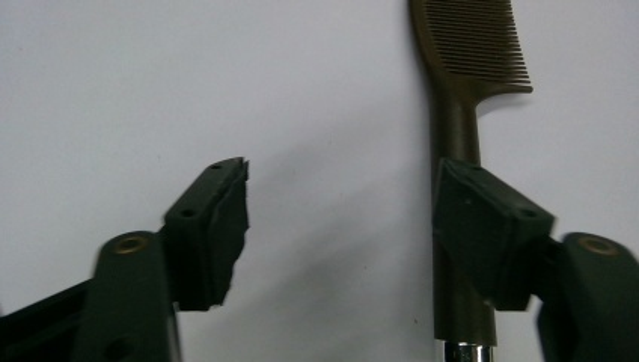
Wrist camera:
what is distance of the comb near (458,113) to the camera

139 mm

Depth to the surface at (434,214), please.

101 mm

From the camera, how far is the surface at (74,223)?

142 mm

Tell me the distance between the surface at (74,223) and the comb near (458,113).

173 mm

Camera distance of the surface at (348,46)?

165 mm

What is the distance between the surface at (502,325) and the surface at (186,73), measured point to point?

177 mm

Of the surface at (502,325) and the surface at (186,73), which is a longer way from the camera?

The surface at (186,73)

